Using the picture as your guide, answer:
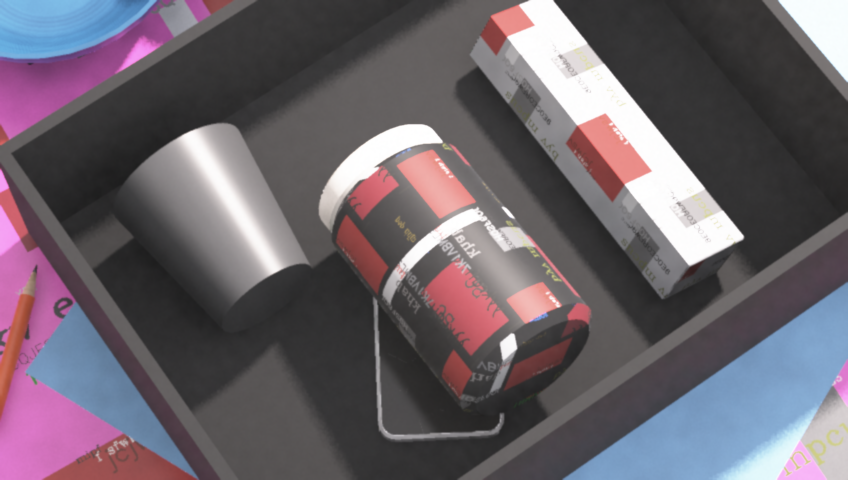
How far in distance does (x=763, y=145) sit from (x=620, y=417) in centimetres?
21.0

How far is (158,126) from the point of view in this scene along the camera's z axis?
135.7 centimetres

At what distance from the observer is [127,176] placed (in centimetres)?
138.6

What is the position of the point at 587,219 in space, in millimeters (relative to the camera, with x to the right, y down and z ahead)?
(95, -12, 1381)

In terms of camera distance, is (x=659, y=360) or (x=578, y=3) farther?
(x=578, y=3)

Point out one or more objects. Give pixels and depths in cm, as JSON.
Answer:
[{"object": "jar", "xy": [454, 270], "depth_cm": 125.9}]

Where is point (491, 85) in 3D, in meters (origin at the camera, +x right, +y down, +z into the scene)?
(0.040, -0.092, 1.412)

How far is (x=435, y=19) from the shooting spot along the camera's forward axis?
1428mm

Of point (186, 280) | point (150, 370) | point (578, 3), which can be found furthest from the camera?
point (578, 3)

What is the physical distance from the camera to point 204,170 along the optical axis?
1305mm

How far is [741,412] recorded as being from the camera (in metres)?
1.341

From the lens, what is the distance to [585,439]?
127.8 centimetres

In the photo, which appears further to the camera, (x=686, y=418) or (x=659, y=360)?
(x=686, y=418)

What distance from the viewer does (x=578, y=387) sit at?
1.343m

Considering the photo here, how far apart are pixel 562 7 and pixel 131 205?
11.73 inches

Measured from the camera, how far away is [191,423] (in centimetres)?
121.5

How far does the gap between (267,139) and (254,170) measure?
7.7 cm

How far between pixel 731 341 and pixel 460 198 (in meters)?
0.170
